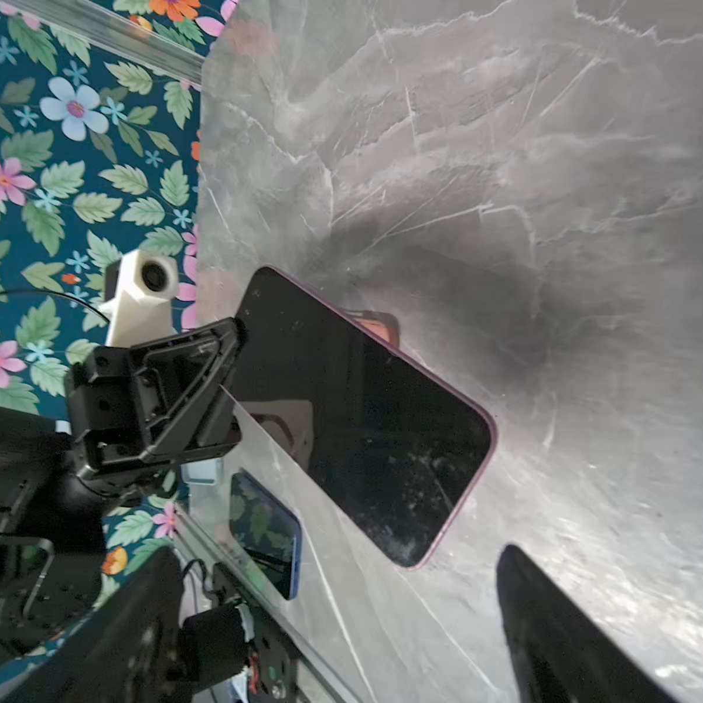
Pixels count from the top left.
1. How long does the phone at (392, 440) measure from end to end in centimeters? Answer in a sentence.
Judging from the image, the phone at (392, 440) is about 13.2 cm long.
